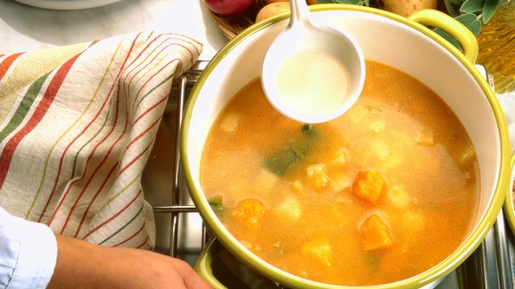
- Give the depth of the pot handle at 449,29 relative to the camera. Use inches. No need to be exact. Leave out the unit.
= 36
